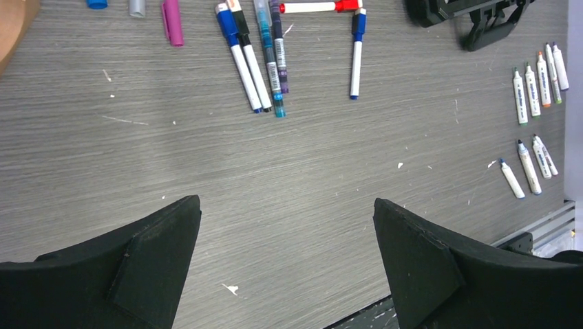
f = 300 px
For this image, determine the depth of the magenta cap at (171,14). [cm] About 26.9 cm from the camera.
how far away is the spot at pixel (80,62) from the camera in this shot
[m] 0.249 m.
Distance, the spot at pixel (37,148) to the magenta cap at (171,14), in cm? About 16.1 cm, straight-line.
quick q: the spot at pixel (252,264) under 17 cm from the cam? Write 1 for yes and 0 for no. 0
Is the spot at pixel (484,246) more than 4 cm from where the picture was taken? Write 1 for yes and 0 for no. 1
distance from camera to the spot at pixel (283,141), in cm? I'd say 34.2 cm.
